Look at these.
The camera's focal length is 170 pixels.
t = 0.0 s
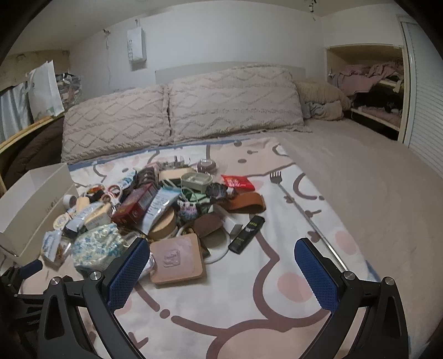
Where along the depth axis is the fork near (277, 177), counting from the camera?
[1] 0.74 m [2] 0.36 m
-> [2] 0.36 m
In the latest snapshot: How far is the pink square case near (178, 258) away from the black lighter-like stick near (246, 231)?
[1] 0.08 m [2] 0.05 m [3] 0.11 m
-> [3] 0.11 m
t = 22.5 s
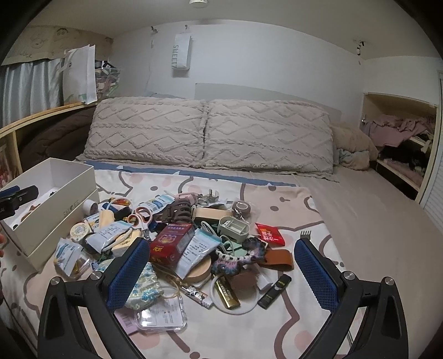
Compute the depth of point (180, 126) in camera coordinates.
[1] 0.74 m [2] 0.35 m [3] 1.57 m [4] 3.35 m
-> [1] 0.74 m
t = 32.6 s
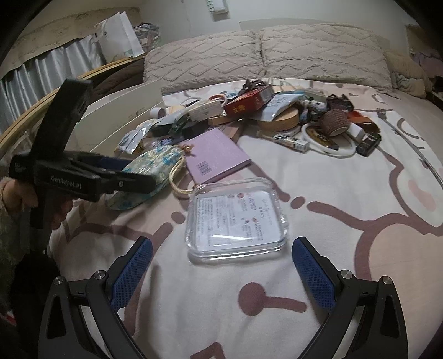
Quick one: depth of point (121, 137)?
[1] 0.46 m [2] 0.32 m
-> [2] 0.32 m
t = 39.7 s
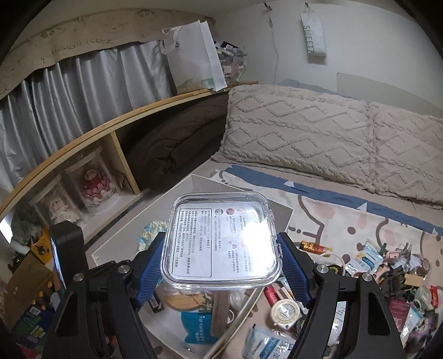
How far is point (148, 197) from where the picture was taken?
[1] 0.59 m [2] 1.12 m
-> [1] 0.59 m
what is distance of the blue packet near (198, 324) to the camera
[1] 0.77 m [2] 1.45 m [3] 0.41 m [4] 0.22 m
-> [4] 0.22 m
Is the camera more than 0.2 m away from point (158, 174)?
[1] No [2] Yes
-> [2] Yes
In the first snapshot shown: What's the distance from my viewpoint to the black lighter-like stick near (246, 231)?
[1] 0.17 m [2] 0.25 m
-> [2] 0.25 m
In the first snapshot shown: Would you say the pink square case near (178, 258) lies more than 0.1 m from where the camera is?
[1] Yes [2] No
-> [1] Yes
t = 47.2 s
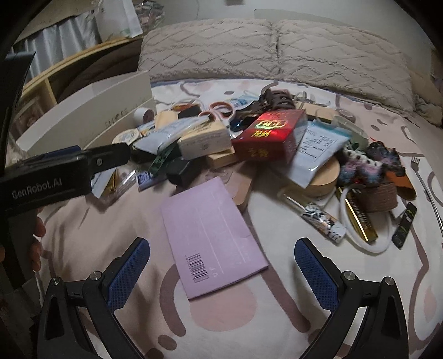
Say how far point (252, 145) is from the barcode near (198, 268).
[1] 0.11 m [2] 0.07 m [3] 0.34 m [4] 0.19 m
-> [1] 0.11 m
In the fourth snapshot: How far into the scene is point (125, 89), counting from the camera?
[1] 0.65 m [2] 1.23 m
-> [1] 0.65 m
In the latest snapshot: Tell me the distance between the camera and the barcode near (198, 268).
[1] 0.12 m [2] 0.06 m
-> [1] 0.12 m
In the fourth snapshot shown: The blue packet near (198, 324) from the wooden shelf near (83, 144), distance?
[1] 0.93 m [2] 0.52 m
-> [2] 0.52 m
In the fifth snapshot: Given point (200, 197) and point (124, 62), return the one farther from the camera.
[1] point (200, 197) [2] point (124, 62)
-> [2] point (124, 62)
